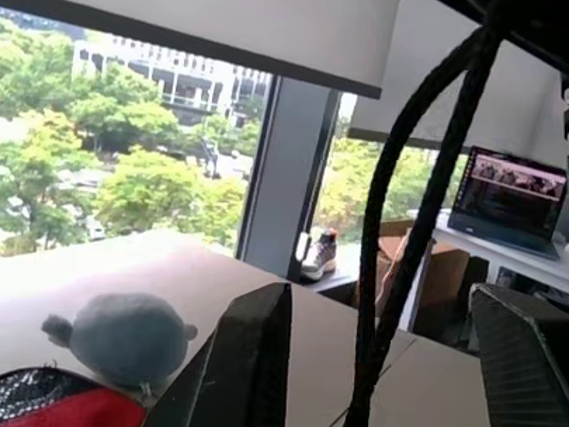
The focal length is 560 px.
1. Does the photo show a grey plush?
yep
2. So how far away from us is the spot at pixel (x=59, y=398) in this picture (centimetres)?
Along the camera's viewing axis, the spot at pixel (x=59, y=398) is 33.4 cm out.
3. What's the distance to the spot at pixel (x=144, y=311) from the camera position (centimetres)?
The range from the camera to the spot at pixel (x=144, y=311) is 39.7 cm.
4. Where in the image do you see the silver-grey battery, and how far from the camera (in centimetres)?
This image doesn't seem to have a silver-grey battery in it.
